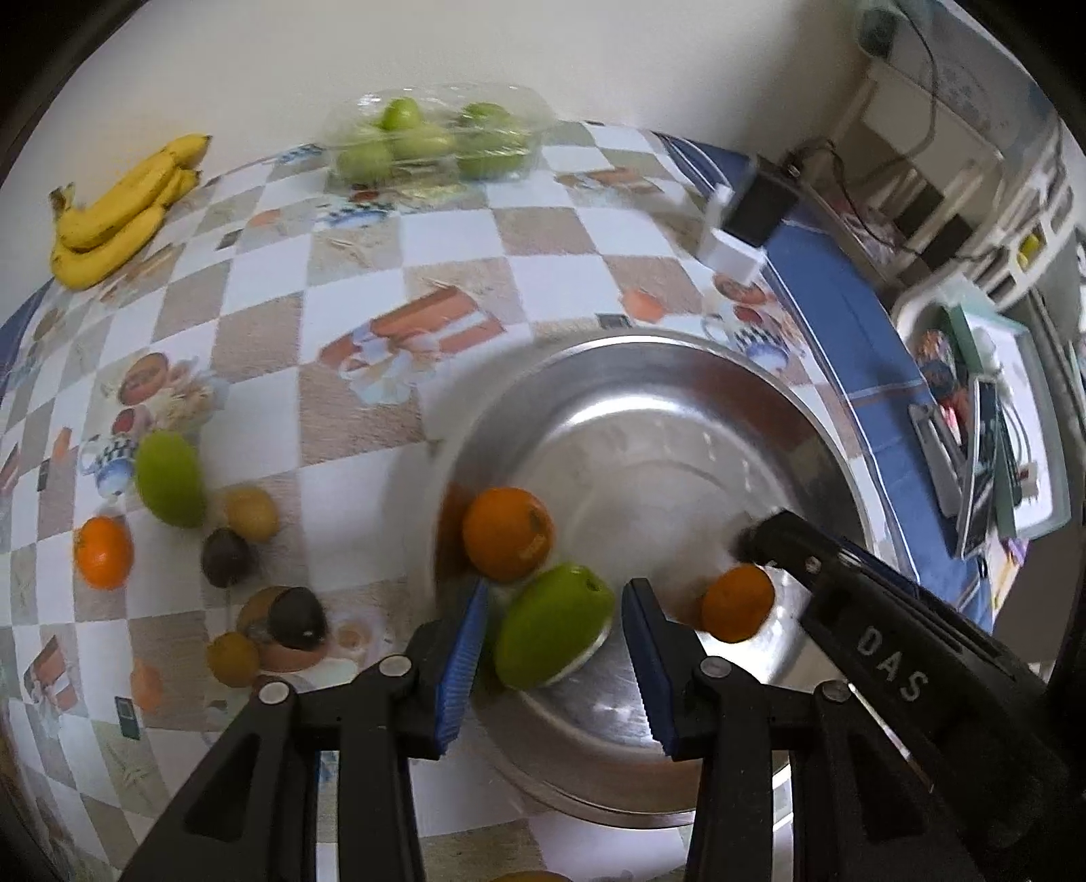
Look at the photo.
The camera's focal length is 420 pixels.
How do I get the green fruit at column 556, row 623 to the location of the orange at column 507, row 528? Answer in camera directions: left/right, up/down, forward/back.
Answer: Left 18 mm, then up 34 mm, then forward 8 mm
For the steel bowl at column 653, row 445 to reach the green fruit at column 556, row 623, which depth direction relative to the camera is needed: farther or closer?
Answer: Closer
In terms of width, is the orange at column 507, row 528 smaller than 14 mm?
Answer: No
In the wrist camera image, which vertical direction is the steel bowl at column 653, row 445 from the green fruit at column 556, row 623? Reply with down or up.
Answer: Up
